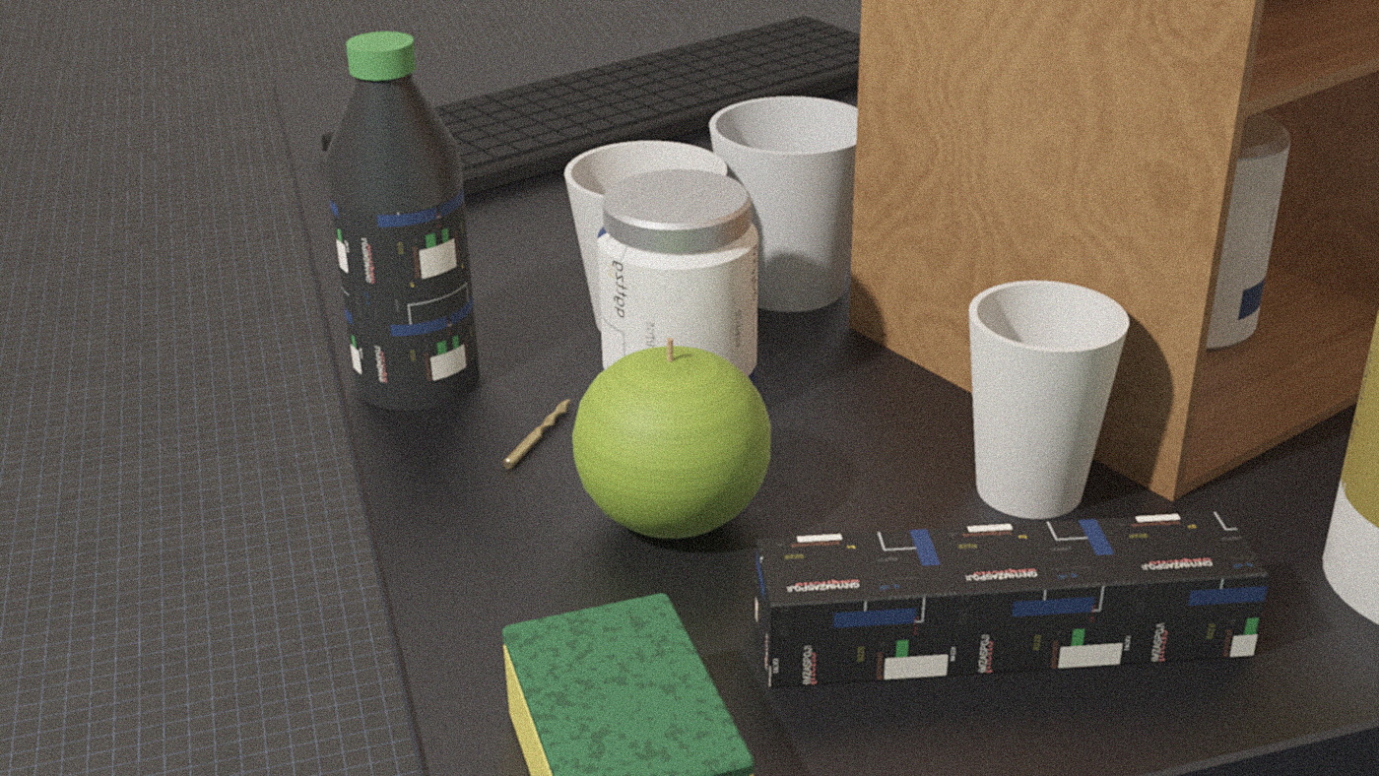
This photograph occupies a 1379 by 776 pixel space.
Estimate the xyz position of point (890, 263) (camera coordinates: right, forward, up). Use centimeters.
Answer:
(10.2, 80.2, 6.3)

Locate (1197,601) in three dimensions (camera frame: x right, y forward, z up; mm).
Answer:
(189, 589, -79)

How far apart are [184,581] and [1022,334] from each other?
1.36m

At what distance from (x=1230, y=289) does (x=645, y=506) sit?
33.3 centimetres

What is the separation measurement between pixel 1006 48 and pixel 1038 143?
4.4 centimetres

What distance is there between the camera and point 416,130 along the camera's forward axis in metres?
0.72

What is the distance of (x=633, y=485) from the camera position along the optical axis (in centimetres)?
63.8

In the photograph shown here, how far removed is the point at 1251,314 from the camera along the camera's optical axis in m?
0.80

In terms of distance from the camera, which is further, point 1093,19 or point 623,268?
point 623,268

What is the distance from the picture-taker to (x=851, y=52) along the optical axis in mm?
1206

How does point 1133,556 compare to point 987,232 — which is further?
point 987,232

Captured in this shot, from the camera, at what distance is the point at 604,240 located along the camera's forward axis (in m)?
0.73

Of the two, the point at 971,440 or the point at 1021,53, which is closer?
the point at 1021,53

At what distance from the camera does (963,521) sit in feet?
2.25

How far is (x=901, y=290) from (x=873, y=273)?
0.02 m

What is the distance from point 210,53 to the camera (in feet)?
11.65

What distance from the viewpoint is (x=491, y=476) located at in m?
0.72
